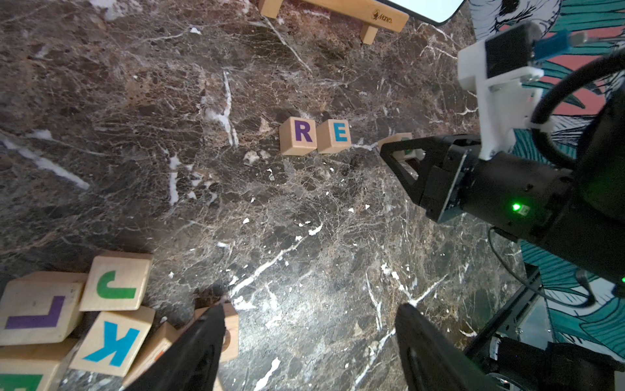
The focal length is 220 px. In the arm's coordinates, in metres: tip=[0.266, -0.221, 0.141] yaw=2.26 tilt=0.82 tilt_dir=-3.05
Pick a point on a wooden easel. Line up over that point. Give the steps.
Wooden easel: at (378, 15)
Going straight down, the gripper lands at: (236, 271)
Offset right in the image: about 0.138 m
Offset up in the image: about 0.275 m
Image right, in the arm's axes = (cos(yaw), sin(yaw)) = (cos(2.26), sin(2.26)) = (-0.636, 0.772)
Image up, in the arm's axes = (-sin(yaw), cos(yaw)) = (-0.772, -0.636)
Move = offset right * image right + offset up * image up = 0.138 * (-0.636, 0.772) + 0.275 * (-0.772, -0.636) = (-0.300, -0.068) m
Goal = tip + move = (0.266, -0.221) + (-0.300, -0.068) = (-0.034, -0.289) m
Length of the move = sqrt((-0.300)^2 + (-0.068)^2) = 0.308 m
Lined up before the move (within 0.02 m)? 0.308 >= 0.02, so no
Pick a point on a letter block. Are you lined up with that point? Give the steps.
Letter block: at (120, 270)
Going straight down, the gripper lands at: (236, 271)
Offset right in the image: about -0.080 m
Offset up in the image: about 0.010 m
Image right, in the arm's axes = (cos(yaw), sin(yaw)) = (cos(2.26), sin(2.26)) = (-0.636, 0.772)
Image up, in the arm's axes = (-sin(yaw), cos(yaw)) = (-0.772, -0.636)
Move = offset right * image right + offset up * image up = -0.080 * (-0.636, 0.772) + 0.010 * (-0.772, -0.636) = (0.043, -0.068) m
Goal = tip + move = (0.266, -0.221) + (0.043, -0.068) = (0.309, -0.289) m
Length of the move = sqrt(0.043^2 + (-0.068)^2) = 0.080 m
Lined up (within 0.02 m)? 0.080 >= 0.02, so no
